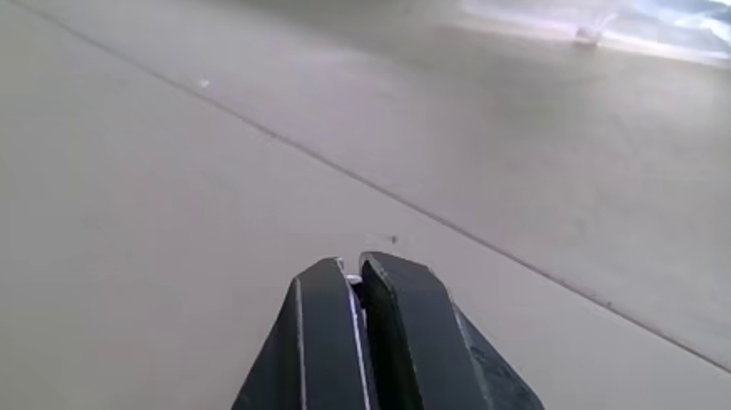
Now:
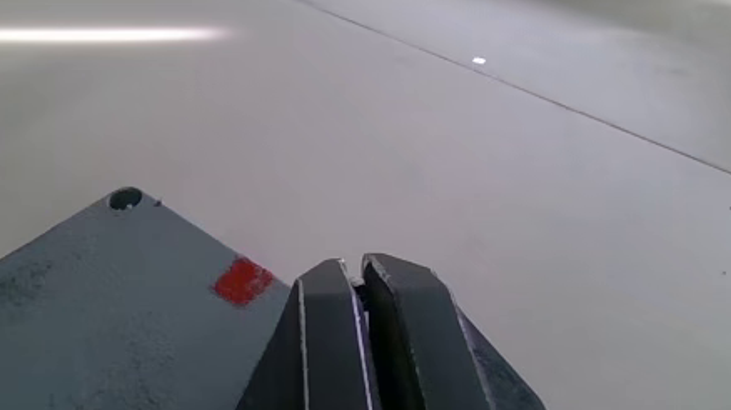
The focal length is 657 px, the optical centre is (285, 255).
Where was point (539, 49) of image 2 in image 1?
[268, 72]
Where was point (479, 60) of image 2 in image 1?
[204, 83]
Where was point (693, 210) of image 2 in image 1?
[356, 242]
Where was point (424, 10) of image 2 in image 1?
[168, 29]
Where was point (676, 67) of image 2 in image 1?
[391, 92]
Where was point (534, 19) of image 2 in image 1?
[274, 39]
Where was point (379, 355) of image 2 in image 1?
on the gripper
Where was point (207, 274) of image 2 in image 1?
out of view
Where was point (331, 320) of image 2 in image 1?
on the gripper
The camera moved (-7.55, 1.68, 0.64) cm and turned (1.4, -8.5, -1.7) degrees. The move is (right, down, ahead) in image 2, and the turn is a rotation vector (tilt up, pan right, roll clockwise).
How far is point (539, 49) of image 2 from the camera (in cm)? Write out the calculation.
Match in image 1: (268, 72)
Lens distortion: small
Corrected for the turn = (268, 72) rotated by (-1.4, 8.5, 1.7) degrees = (371, 89)
Disparity in x = 371 - 539 = -168 px
Pixels from centre = 371 - 285 = 86 px
Depth = (focal length * move right - pixels from centre * move ahead) / disparity = (657 * (-7.55) - 86 * 0.64) / (-168) = (-4960.35 - 55.04) / (-168) = -5015.39 / (-168) = 29.9 cm
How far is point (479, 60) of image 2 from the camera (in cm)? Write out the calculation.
Match in image 1: (204, 83)
Lens distortion: small
Corrected for the turn = (204, 83) rotated by (-1.4, 8.5, 1.7) degrees = (307, 100)
Disparity in x = 307 - 479 = -172 px
Pixels from centre = 307 - 285 = 22 px
Depth = (focal length * move right - pixels from centre * move ahead) / disparity = (657 * (-7.55) - 22 * 0.64) / (-172) = (-4960.35 - 14.08) / (-172) = -4974.43 / (-172) = 28.9 cm
